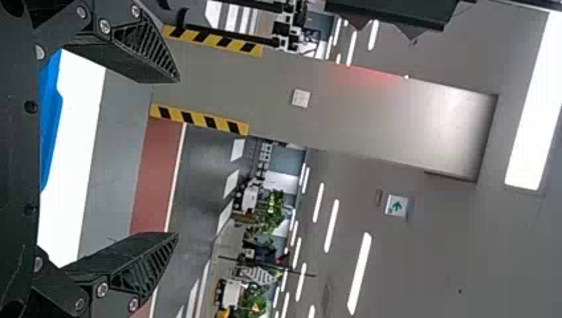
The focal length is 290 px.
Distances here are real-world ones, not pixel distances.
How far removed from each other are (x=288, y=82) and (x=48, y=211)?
1993mm

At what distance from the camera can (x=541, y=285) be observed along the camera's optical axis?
1.63 metres

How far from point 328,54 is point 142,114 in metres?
8.30

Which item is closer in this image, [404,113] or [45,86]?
[45,86]

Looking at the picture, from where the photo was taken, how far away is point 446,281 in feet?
7.96

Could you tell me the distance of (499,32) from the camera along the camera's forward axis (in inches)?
94.76

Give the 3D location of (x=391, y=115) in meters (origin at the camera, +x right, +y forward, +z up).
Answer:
(0.874, 2.268, 0.334)

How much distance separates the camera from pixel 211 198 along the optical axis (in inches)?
218.72

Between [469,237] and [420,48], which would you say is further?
[420,48]

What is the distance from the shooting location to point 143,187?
271.6cm

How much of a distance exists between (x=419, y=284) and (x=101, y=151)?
298.1cm

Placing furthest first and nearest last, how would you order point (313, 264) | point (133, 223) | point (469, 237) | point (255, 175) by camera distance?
point (255, 175) > point (313, 264) > point (133, 223) > point (469, 237)

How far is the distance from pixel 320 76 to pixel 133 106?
1.41m

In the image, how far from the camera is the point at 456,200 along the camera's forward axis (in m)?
2.51

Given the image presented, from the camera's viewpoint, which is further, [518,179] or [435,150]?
[435,150]

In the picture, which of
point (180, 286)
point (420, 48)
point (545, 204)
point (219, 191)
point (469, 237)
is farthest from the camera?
point (219, 191)

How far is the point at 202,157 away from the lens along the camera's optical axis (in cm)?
434.5

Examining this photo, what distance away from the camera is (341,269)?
17.559 ft

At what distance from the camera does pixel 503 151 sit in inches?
82.39

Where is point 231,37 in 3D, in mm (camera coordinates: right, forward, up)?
(-432, 2470, 1041)

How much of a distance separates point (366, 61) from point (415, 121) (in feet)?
15.79

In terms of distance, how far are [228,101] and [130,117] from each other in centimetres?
71.5

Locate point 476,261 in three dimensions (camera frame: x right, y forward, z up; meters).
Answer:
(1.465, 2.132, -0.781)
